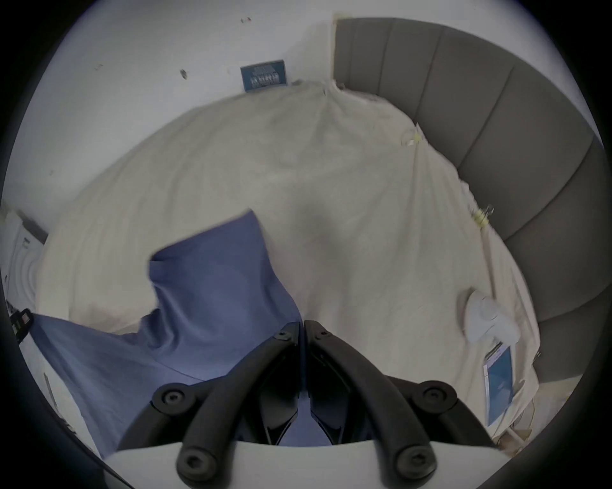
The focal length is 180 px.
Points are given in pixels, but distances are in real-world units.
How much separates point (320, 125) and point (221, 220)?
0.271m

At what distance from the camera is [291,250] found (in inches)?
8.16

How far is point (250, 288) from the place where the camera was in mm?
188

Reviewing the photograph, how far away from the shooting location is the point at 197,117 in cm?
43.8

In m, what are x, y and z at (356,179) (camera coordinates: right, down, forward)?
(0.073, -0.095, 0.246)

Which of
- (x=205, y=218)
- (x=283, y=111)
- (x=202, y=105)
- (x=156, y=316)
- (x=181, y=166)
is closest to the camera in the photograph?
(x=156, y=316)

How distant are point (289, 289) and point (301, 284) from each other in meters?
0.014

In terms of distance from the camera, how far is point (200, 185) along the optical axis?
0.265m

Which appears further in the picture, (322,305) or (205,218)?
(205,218)

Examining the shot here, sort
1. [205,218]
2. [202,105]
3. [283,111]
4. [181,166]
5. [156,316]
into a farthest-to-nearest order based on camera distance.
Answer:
[202,105]
[283,111]
[181,166]
[205,218]
[156,316]

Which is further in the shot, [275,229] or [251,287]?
[275,229]

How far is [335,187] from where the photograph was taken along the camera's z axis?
24.1cm

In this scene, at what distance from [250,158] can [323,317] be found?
27.4cm

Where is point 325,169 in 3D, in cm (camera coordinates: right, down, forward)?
(2.9, -11.4, 25.8)

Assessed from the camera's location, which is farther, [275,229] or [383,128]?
[383,128]

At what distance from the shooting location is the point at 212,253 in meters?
0.208

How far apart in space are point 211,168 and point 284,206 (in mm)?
175

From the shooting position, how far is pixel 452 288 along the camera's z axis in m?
0.176

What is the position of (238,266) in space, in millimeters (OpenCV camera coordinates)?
(-78, 25, 199)

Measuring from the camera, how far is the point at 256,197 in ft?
0.798

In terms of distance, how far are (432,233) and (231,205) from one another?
0.279 meters

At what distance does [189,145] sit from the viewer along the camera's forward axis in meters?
0.338

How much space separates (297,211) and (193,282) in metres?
0.160
